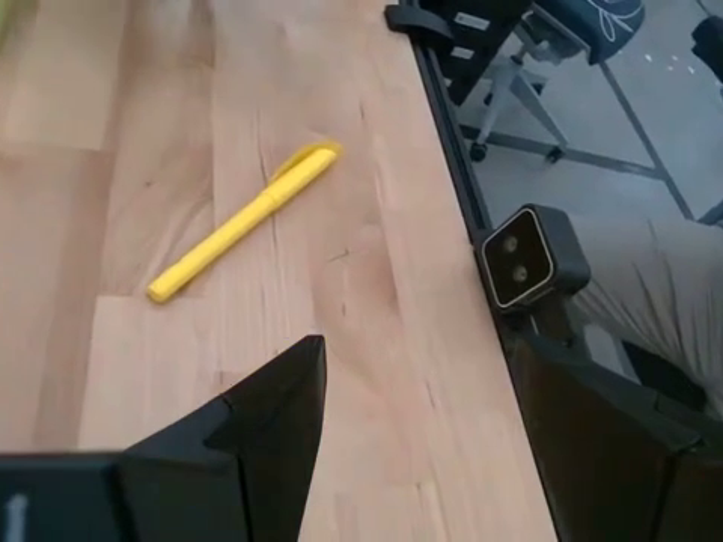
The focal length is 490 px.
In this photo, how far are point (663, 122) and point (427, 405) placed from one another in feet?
9.407

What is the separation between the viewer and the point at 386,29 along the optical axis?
0.391 m

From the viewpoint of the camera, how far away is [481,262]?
0.281 meters

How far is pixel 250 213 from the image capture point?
241 millimetres

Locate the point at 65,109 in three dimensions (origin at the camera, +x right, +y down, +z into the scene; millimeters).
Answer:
(-147, -80, 246)

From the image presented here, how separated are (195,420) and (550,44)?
66.33 inches

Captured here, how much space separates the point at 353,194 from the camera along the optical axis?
28.4cm

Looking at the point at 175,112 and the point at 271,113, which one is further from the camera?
the point at 271,113

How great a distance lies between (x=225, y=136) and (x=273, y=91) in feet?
0.176

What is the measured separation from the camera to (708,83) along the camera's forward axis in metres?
3.026

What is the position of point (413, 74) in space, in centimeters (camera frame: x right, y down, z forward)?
(4.0, -15.0, 37.1)

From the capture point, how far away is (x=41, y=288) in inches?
7.81

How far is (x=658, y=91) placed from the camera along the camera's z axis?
8.758 feet

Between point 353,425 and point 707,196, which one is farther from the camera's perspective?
point 707,196

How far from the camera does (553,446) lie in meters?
0.086

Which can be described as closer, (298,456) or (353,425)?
(298,456)

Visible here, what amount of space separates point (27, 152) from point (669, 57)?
12.134 ft
